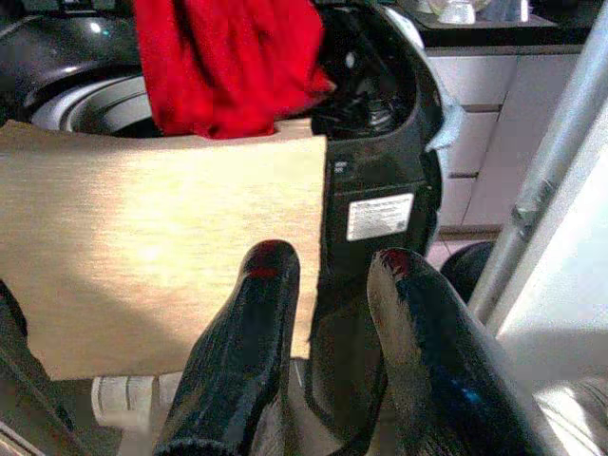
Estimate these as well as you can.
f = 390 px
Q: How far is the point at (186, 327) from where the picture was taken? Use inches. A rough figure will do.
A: 16 in
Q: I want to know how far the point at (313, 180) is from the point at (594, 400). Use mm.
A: 250 mm
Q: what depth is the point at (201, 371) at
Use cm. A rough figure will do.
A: 6 cm
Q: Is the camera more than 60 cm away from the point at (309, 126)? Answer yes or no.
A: no
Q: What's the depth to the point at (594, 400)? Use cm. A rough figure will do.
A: 25 cm
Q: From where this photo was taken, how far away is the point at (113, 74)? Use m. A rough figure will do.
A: 0.64 m
